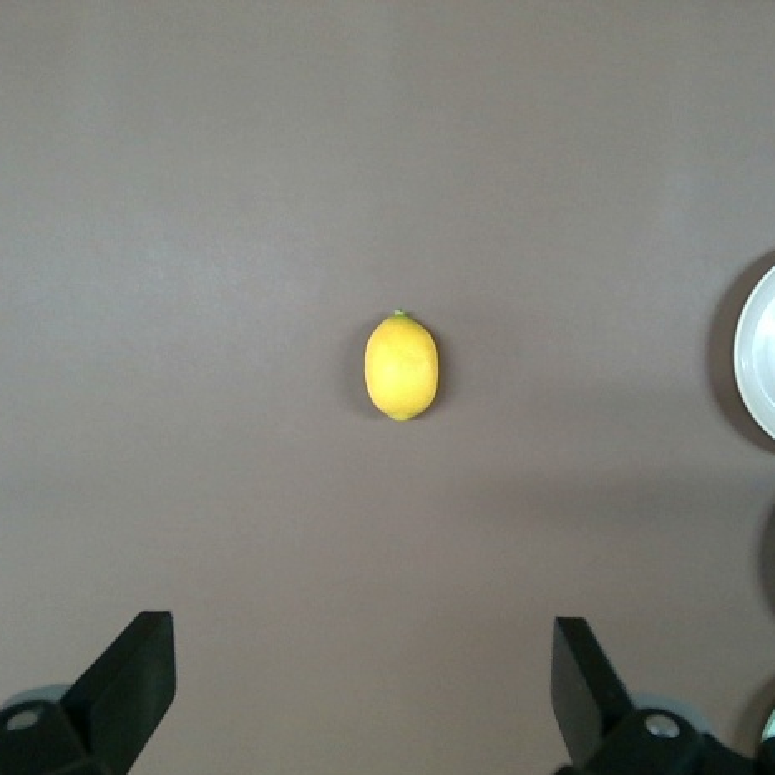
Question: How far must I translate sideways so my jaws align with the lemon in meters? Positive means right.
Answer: +0.007

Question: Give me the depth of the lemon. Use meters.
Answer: 0.527

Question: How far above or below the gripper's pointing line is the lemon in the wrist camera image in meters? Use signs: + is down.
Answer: -0.076

